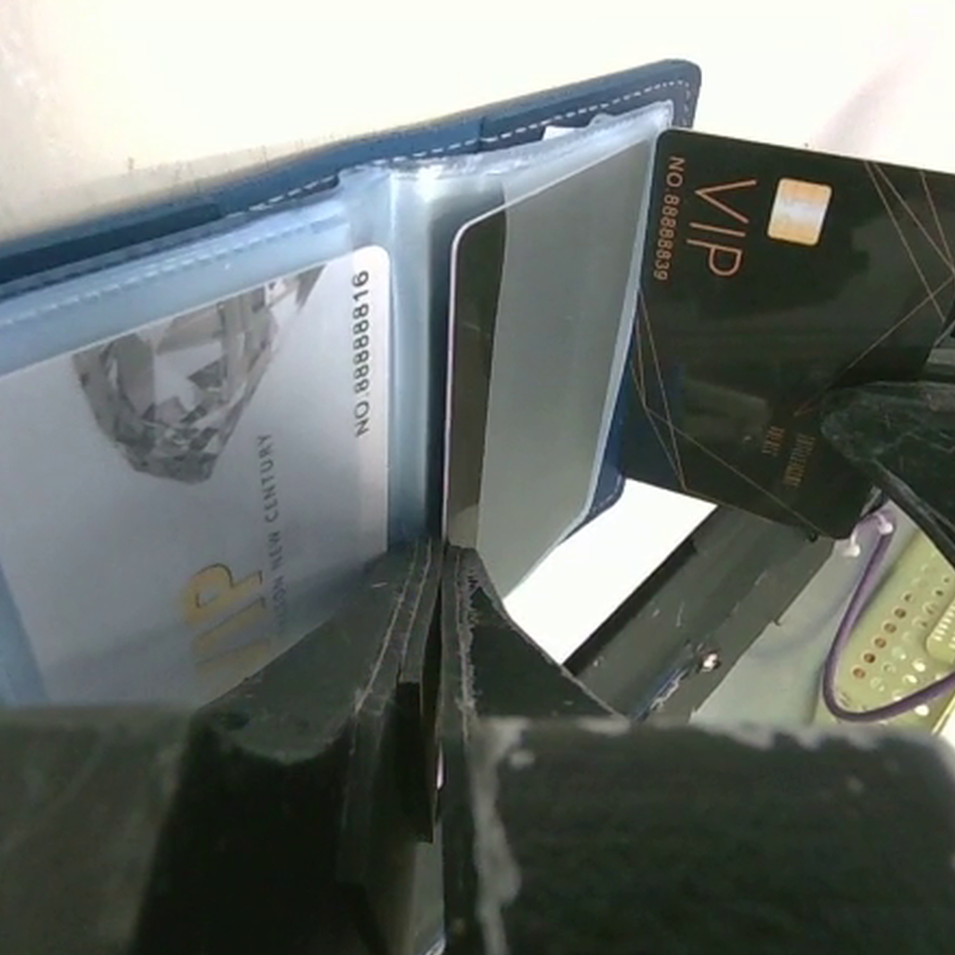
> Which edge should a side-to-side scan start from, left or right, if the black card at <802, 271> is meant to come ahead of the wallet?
right
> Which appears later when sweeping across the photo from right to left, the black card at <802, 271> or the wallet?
the wallet
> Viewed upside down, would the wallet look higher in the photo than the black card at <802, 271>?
yes
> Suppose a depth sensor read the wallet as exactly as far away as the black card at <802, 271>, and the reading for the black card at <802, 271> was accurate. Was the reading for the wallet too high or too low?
too high
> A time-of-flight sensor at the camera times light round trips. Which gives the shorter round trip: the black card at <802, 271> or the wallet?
the wallet
